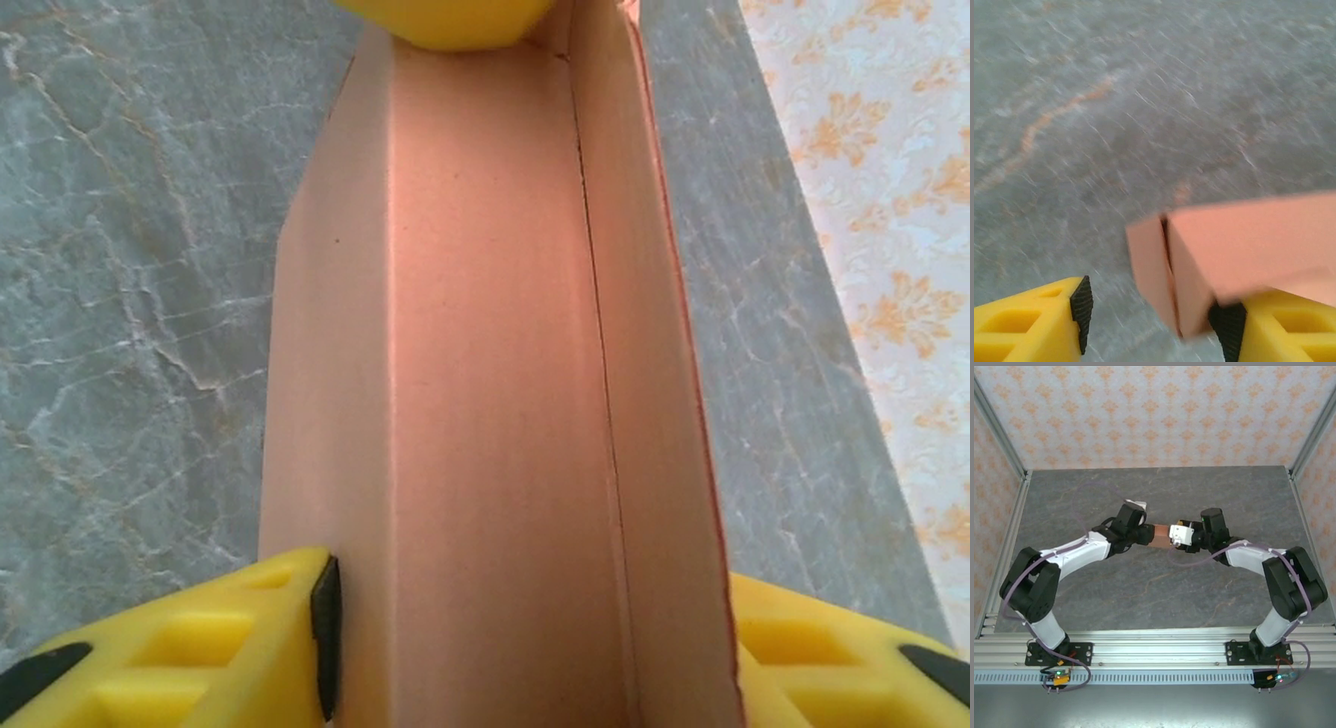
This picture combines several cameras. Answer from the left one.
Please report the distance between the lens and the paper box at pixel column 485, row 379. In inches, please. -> 3.1in
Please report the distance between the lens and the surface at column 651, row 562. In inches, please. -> 2.7in
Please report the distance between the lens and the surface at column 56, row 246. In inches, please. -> 5.8in
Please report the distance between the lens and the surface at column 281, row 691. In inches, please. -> 2.6in
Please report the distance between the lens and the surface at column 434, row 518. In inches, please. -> 2.8in
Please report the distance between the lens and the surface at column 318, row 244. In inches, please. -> 4.8in
